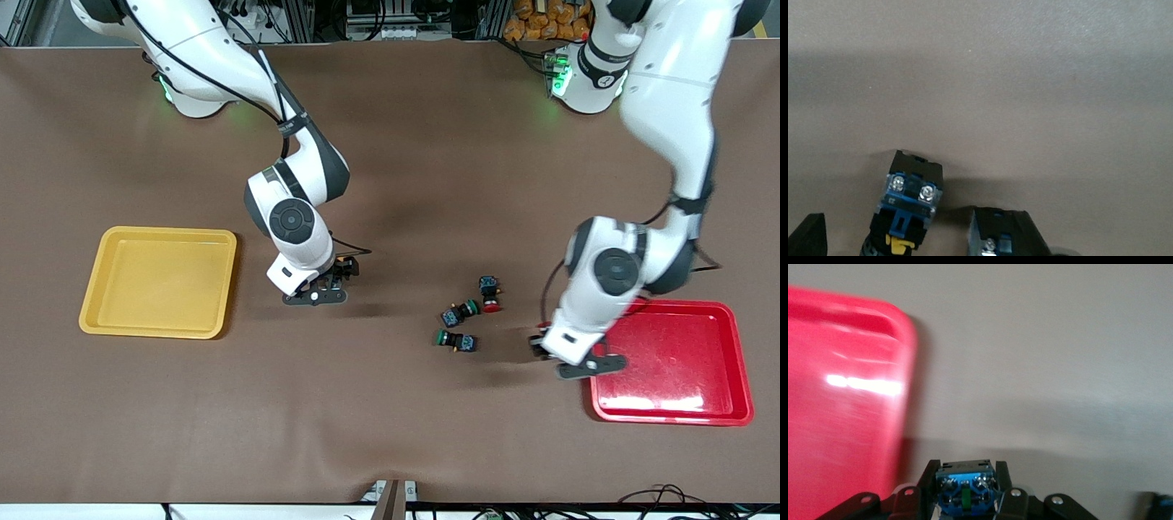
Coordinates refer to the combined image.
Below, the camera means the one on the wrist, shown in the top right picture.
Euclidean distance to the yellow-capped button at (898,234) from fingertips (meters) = 0.014
